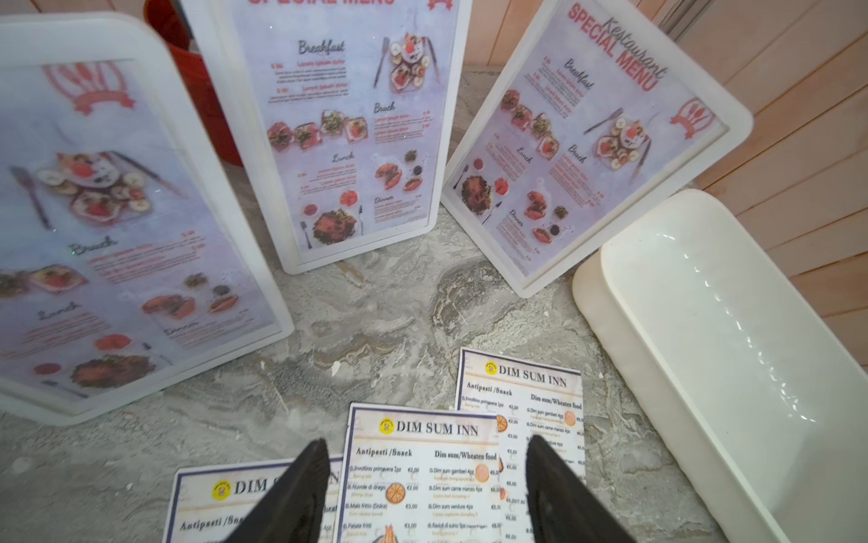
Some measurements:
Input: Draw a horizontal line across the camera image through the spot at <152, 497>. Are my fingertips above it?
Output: yes
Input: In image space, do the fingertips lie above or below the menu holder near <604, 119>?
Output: below
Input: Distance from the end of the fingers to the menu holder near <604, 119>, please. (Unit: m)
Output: 0.25 m
